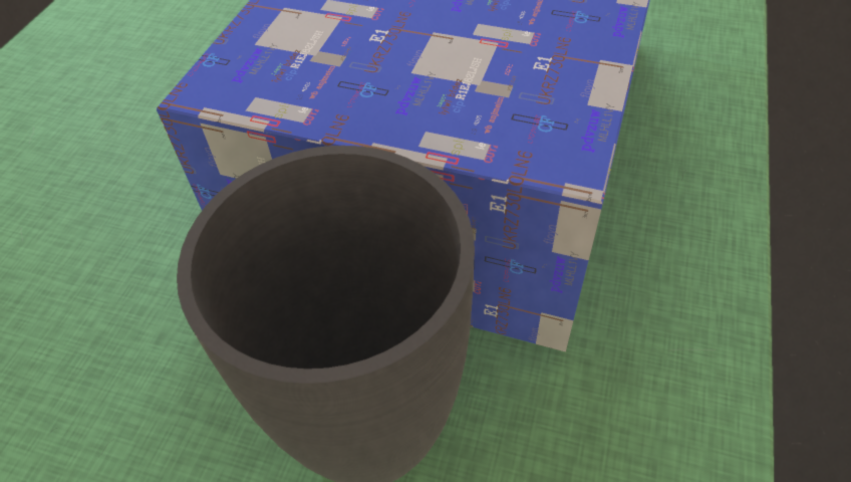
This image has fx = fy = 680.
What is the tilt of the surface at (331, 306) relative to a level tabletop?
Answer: Approximately 81 deg
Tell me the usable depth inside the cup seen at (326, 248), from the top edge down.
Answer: Approximately 5.0 inches
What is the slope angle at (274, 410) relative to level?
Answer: Approximately 89 deg
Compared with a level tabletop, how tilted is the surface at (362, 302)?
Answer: Approximately 81 deg
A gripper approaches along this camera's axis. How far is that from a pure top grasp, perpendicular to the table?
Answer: Approximately 39 deg
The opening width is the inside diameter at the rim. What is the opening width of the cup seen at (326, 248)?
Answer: Approximately 3.1 inches
